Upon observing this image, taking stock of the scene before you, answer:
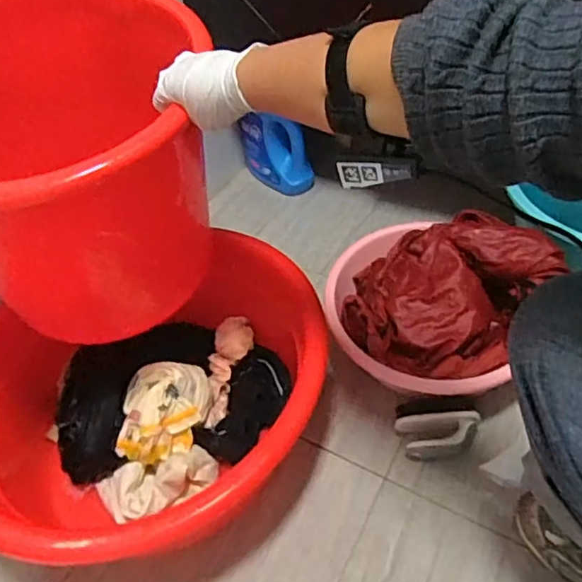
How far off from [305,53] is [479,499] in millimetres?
600

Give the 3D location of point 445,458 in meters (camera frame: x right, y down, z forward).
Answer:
(0.208, 0.212, 0.792)

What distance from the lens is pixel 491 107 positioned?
29.9 cm

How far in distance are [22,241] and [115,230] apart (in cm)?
11.0

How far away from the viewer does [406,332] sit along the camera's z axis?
80.2 centimetres

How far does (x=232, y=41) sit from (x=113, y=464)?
668mm

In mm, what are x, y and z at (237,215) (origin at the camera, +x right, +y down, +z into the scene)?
(-103, -163, 1133)

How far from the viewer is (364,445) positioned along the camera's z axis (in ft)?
2.654

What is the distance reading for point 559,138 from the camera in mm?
284

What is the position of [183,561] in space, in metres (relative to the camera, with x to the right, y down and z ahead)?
(-0.125, 0.311, 0.746)

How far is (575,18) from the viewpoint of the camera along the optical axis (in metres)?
0.270

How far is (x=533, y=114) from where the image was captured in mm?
281

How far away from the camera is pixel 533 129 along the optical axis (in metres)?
0.285

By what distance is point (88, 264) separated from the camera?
750 mm

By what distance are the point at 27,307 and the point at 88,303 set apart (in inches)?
2.79

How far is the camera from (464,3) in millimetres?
301
